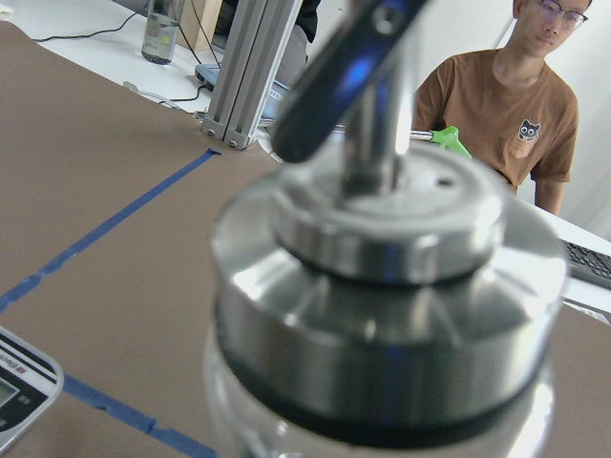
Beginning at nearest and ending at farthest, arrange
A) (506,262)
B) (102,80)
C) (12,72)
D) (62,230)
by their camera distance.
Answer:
(506,262) < (62,230) < (12,72) < (102,80)

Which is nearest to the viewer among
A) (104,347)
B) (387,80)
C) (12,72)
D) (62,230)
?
(387,80)

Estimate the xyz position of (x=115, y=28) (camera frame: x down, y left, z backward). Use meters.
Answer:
(-0.498, 0.479, -1.100)

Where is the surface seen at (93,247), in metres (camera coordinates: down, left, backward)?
(0.016, 0.173, -0.356)

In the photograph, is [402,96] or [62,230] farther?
[62,230]

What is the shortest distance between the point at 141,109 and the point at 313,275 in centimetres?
51.1

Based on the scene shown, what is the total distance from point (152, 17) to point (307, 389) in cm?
104.2

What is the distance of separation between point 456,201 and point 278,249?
0.070 metres

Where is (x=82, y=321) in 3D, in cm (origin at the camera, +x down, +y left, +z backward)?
(6.4, 15.2, -30.0)

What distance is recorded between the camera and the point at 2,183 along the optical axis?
1.228 ft

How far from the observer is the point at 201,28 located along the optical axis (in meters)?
1.160

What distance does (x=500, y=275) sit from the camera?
0.566 feet

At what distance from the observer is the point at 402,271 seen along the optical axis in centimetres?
14.5

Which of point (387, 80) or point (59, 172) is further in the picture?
point (59, 172)

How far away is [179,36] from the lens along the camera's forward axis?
1.143 metres

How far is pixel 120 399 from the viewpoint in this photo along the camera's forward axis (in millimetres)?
267

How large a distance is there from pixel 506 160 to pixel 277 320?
1.417 meters

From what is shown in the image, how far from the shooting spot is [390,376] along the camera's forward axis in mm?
137

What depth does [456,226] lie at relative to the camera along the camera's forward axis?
15.3 centimetres

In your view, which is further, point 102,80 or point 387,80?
point 102,80

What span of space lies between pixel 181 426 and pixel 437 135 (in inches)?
37.67

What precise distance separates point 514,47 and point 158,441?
1417mm

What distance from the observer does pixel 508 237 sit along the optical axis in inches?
12.29
